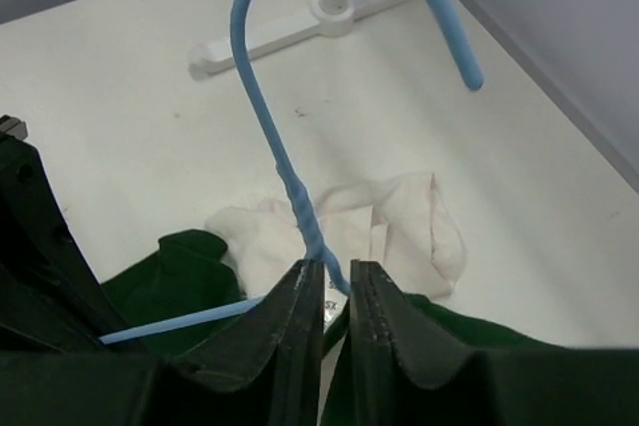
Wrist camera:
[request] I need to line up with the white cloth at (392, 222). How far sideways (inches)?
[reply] right: 2.2
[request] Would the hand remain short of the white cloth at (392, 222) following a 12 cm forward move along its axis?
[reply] yes
